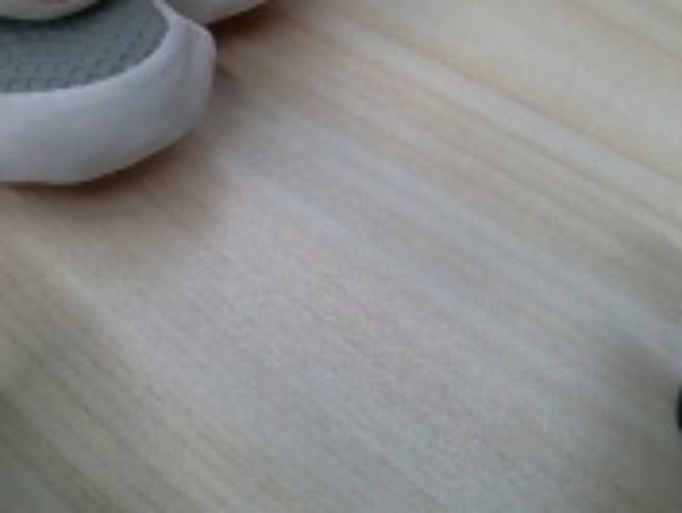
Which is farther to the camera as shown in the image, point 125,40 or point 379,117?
point 379,117

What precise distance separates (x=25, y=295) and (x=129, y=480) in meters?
0.03

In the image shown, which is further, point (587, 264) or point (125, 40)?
point (587, 264)

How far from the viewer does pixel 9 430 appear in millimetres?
97

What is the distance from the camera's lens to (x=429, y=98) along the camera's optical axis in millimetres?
125

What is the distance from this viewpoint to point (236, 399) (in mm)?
102

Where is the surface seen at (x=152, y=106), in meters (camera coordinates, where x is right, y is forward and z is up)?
(-0.023, 0.097, 0.018)

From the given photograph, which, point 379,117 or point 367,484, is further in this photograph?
point 379,117

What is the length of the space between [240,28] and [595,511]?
0.08 metres

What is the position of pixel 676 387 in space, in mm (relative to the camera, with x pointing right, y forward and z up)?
(41, 110, -16)

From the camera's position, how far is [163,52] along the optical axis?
96mm

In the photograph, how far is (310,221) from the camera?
0.11 metres

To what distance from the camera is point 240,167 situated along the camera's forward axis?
116 mm

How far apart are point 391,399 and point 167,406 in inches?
1.08

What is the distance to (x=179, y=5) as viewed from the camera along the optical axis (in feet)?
0.36

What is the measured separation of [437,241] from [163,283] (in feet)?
0.12

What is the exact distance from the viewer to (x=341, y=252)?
113mm

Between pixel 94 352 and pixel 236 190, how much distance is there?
0.096ft

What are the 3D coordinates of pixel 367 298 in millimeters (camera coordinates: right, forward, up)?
(3, 110, -5)

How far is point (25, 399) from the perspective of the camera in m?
0.10

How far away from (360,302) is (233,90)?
0.04m
